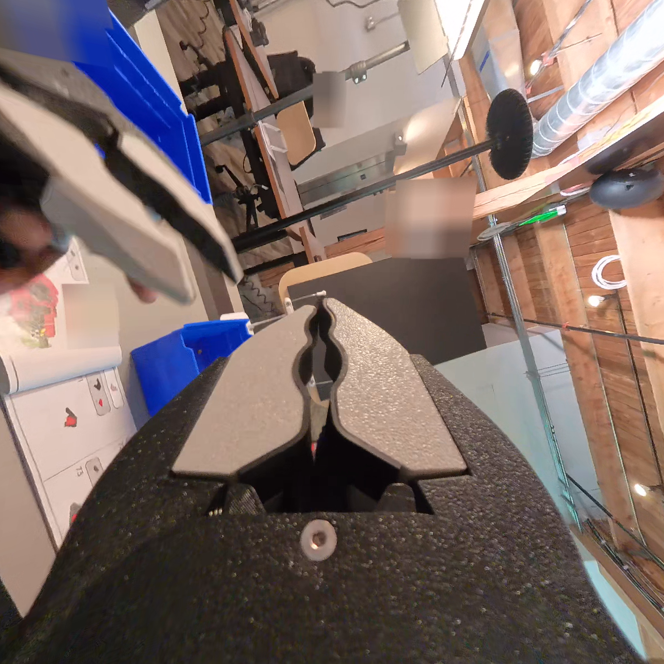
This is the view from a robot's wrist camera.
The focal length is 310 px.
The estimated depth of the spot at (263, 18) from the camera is 4.58 metres.
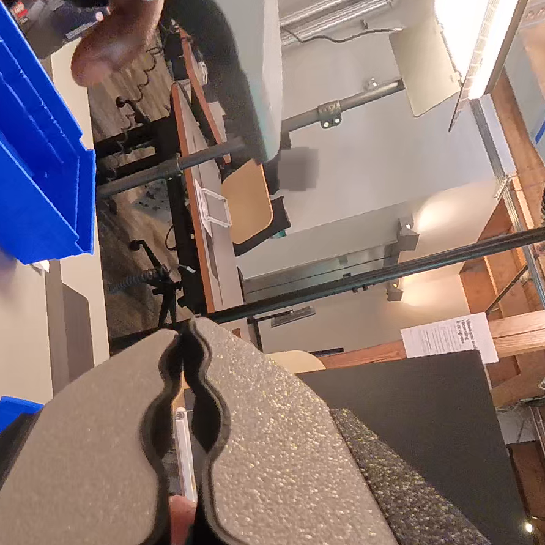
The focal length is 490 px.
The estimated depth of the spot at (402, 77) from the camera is 0.95 metres.
